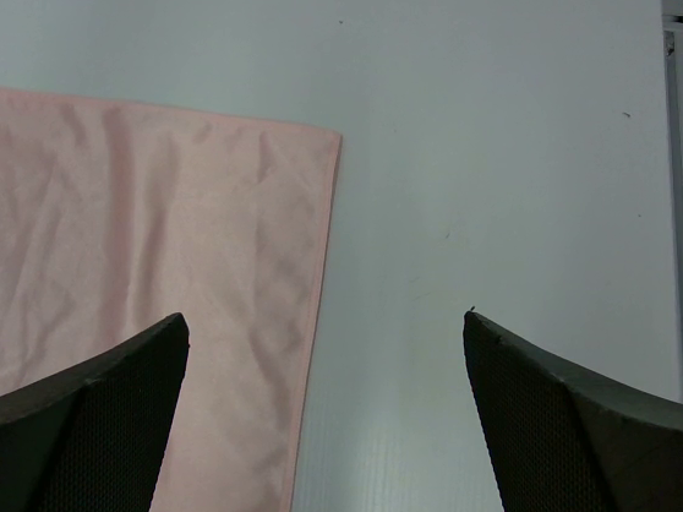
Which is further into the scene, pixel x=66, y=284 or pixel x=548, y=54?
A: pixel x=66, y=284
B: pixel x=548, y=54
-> B
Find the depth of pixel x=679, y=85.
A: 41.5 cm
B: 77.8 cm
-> A
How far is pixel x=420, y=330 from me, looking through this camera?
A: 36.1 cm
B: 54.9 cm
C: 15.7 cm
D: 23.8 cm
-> A
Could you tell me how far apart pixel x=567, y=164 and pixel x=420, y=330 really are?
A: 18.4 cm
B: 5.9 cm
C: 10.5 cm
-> A
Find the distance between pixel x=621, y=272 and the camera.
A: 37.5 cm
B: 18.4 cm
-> A
